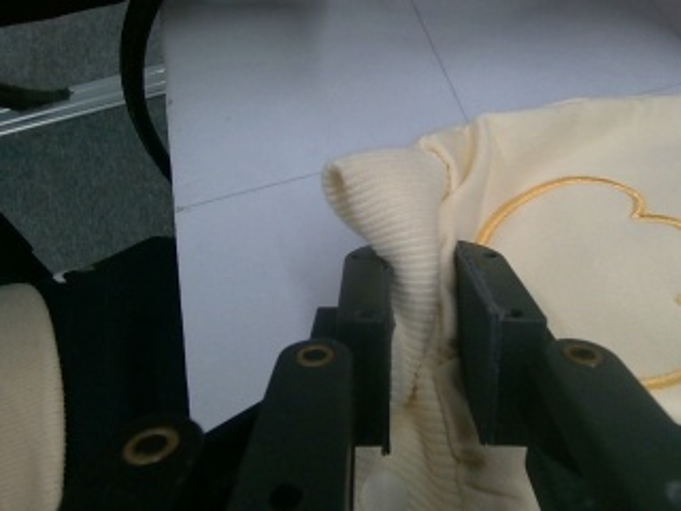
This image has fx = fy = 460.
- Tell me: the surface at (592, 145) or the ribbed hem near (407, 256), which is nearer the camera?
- That's the ribbed hem near (407, 256).
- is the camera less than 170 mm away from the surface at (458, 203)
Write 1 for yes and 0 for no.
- 1
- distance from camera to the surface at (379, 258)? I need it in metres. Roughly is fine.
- Depth: 0.10 m.
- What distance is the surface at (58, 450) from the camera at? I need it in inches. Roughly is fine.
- I'd estimate 8 in.
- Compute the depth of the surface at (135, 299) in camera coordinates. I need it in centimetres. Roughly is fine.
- That's 25 cm.
